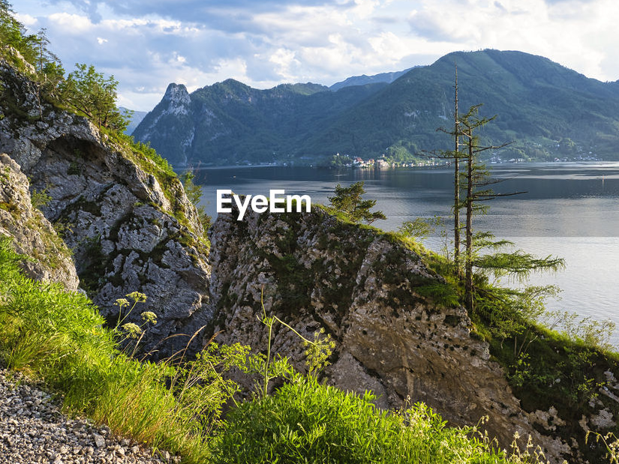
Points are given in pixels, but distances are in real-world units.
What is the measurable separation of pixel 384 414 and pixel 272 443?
3.38ft

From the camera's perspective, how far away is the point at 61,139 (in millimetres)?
30167

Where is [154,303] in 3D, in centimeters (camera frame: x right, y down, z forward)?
(-923, 419, 2843)

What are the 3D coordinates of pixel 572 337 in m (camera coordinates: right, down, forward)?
(10.97, 4.37, 18.69)

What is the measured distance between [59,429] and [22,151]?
94.3 ft

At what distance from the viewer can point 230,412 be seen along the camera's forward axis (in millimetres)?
3655

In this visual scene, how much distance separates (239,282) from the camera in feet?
73.0

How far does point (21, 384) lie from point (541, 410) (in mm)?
17015

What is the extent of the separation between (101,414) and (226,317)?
17209 mm

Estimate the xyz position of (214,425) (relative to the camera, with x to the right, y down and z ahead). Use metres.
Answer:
(-1.25, 2.57, 6.41)

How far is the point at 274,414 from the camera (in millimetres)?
3606

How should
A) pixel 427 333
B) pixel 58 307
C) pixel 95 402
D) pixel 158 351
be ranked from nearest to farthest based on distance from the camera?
pixel 95 402 < pixel 58 307 < pixel 427 333 < pixel 158 351

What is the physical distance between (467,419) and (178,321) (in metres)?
18.0

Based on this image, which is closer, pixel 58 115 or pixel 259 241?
pixel 259 241

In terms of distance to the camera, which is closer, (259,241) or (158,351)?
(259,241)

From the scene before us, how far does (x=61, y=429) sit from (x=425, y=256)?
1693 centimetres

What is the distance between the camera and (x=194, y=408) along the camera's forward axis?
550cm

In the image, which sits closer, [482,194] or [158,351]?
[482,194]

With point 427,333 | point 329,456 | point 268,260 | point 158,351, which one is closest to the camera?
point 329,456

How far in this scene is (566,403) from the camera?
16.7 metres

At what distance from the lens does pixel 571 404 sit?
54.7 ft

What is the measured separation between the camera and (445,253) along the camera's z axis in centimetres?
2076

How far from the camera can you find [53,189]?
29.5 meters
